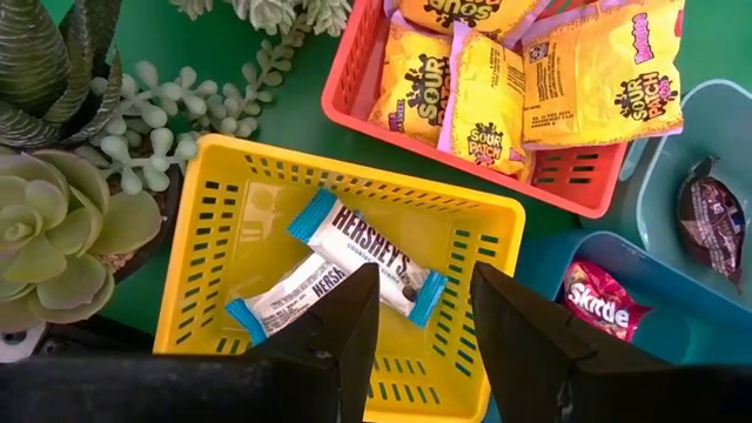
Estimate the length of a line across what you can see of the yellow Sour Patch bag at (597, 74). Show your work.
Physical size ≈ 7.4 cm
Edge pixels: (526, 75), (678, 73)
Size in pixels = √((678 − 526)² + (75 − 73)²) = 152 px
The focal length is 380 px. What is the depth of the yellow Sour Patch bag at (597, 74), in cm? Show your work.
Distance = focal length × physical size / size in pixels = 380 × 7.4 / 152 = 18.5 cm
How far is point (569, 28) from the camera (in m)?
0.203
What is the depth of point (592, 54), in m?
0.192
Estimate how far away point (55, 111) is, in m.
0.119
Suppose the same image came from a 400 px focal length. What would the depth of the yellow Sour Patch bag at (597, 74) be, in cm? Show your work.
Distance = focal length × physical size / size in pixels = 400 × 7.4 / 152 = 19.5 cm
